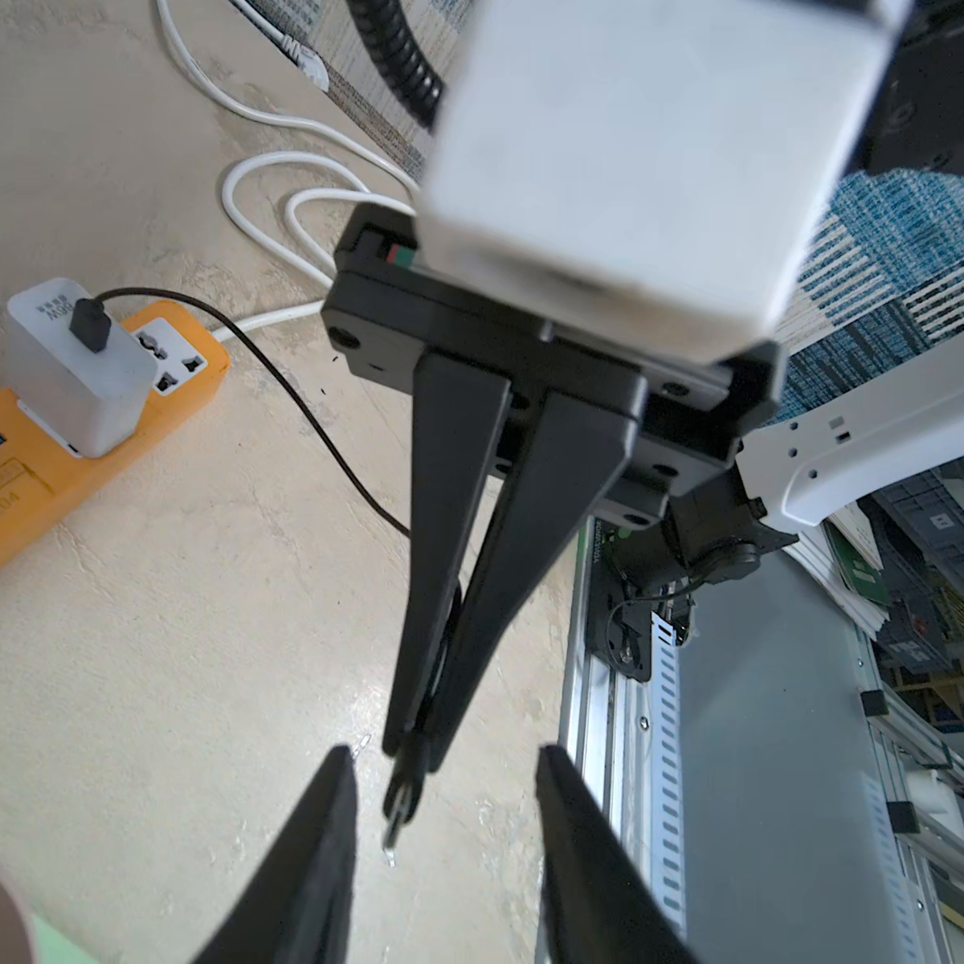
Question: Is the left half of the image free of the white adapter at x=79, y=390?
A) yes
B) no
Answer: B

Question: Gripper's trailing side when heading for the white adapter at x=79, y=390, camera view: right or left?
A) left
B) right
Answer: B

